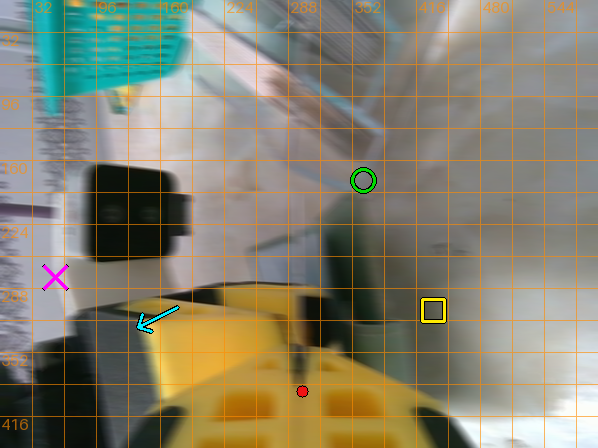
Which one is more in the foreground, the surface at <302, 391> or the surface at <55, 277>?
the surface at <302, 391>
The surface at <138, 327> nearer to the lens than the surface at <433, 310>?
yes
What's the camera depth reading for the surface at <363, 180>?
16.6 cm
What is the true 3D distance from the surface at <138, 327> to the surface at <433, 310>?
10.7 cm
